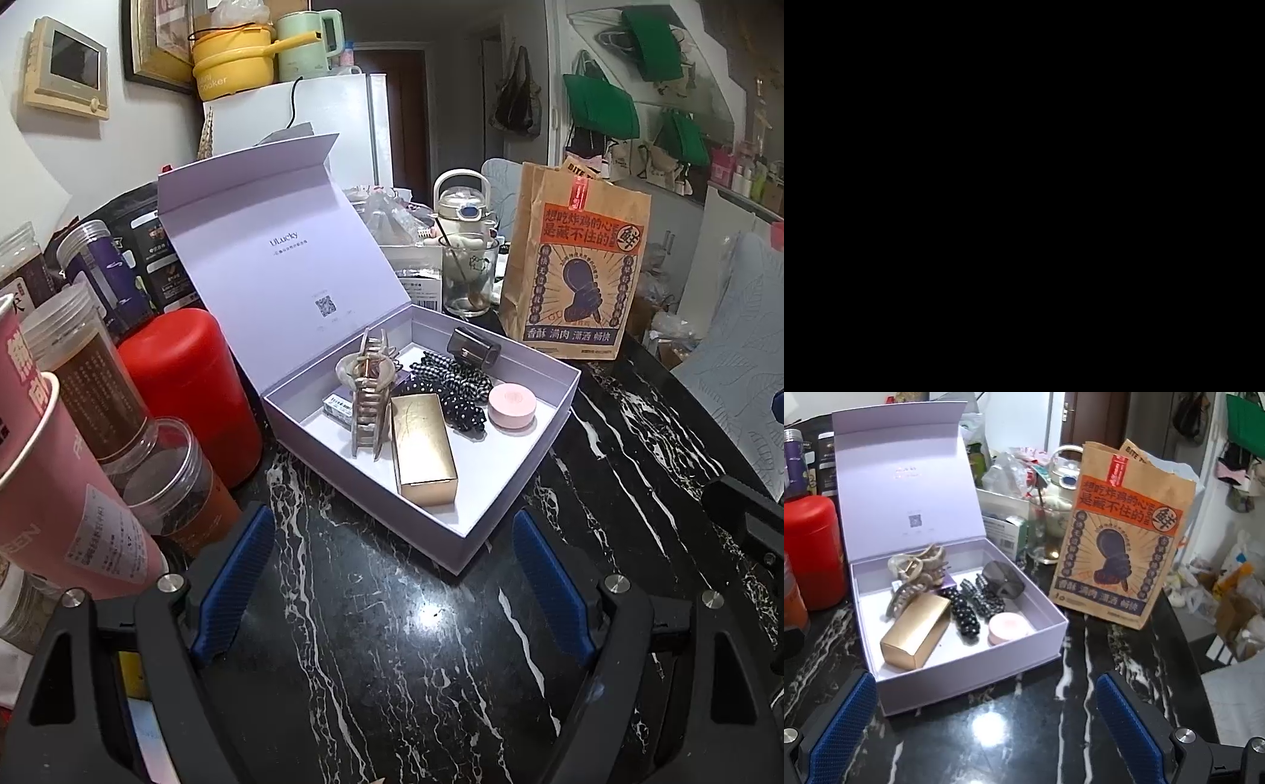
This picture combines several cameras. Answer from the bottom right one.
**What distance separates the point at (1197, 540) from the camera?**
around 187 cm

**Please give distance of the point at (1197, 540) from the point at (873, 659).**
around 216 cm

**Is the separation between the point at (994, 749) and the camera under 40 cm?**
yep

